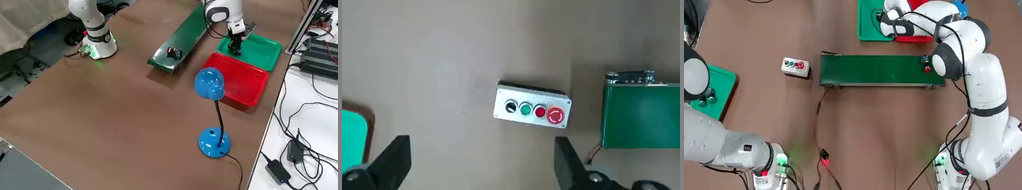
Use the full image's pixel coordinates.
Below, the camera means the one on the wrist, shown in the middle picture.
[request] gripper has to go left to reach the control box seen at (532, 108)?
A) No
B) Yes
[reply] A
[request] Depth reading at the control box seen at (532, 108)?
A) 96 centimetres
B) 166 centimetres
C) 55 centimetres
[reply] C
